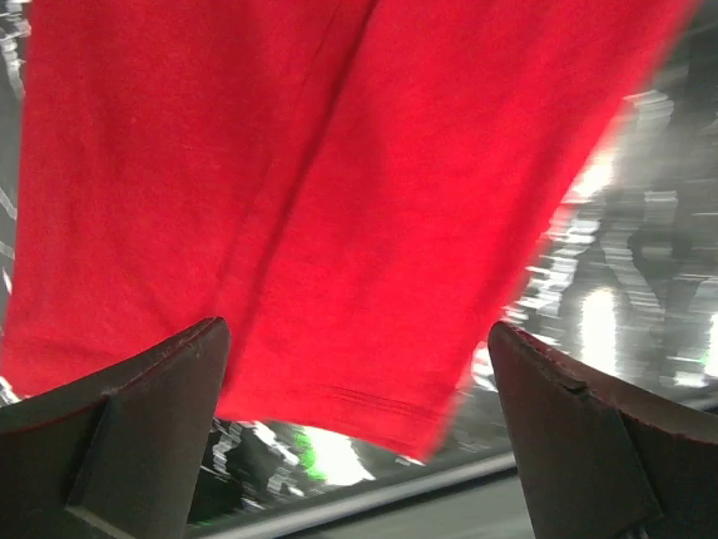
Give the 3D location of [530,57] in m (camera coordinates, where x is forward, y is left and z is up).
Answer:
(0.210, -0.075, 0.092)

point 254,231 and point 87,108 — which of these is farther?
point 254,231

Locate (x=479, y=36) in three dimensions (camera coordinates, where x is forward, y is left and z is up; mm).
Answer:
(203, -50, 97)

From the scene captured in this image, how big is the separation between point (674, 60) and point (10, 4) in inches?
11.09

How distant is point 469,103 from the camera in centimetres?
21.5

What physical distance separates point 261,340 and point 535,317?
15.8 centimetres

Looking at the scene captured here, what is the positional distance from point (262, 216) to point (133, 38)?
8.8 cm

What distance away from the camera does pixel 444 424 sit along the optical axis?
1.027ft

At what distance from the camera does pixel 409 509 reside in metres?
0.349

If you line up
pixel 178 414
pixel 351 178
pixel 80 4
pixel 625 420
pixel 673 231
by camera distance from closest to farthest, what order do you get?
pixel 625 420 → pixel 178 414 → pixel 80 4 → pixel 351 178 → pixel 673 231

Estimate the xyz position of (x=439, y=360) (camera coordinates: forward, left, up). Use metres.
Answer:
(0.279, -0.046, -0.052)

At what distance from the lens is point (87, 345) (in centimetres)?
24.9

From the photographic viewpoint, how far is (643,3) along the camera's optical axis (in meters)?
0.207

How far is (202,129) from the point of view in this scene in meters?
0.210

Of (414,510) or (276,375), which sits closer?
(276,375)

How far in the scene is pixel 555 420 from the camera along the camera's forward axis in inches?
4.01

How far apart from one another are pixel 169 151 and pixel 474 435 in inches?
10.00

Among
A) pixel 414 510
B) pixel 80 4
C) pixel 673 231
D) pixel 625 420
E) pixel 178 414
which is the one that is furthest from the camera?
pixel 414 510

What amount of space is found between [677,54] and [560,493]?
221 mm

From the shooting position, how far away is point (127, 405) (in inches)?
3.45

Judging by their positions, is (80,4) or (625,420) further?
(80,4)

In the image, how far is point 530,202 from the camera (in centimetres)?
24.4

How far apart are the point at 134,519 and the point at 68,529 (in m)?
0.022
